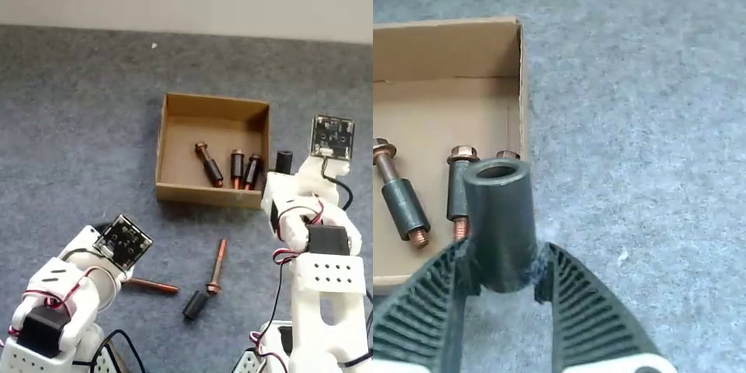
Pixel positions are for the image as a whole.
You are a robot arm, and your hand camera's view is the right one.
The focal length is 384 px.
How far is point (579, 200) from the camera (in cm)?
23.1
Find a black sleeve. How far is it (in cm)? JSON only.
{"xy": [498, 217], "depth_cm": 10.1}
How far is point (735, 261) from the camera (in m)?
0.21
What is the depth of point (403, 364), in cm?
7.4
